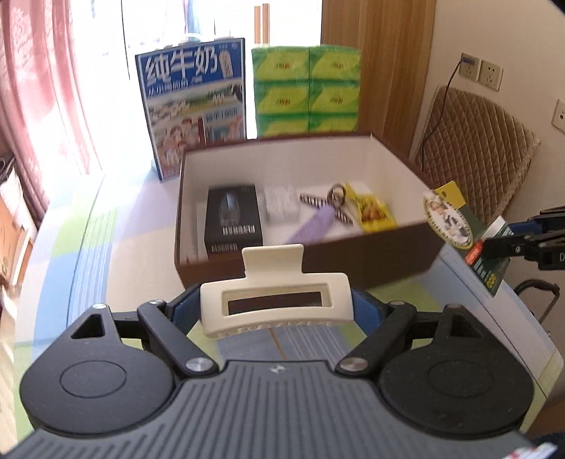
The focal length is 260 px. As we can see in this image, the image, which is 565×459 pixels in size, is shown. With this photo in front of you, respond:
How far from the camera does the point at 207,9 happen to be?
56.54 inches

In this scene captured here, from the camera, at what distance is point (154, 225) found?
43.5 centimetres

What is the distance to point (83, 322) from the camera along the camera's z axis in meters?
0.071

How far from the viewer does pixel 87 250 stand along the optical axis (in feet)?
1.257

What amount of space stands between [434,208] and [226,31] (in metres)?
2.044

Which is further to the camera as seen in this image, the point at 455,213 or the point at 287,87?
the point at 287,87

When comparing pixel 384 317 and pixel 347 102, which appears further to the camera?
pixel 347 102

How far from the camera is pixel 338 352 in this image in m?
0.281

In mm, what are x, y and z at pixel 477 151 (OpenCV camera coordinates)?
(661, -245, 661)

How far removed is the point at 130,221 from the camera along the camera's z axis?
17.35 inches

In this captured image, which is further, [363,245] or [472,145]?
[472,145]

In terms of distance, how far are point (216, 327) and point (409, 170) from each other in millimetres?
377

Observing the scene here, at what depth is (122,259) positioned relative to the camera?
37.6 centimetres

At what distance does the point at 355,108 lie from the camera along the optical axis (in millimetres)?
609

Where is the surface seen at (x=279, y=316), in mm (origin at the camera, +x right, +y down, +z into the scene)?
(1, 46, 129)

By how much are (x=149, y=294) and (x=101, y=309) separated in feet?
0.928

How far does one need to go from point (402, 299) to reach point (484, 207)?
2.059ft
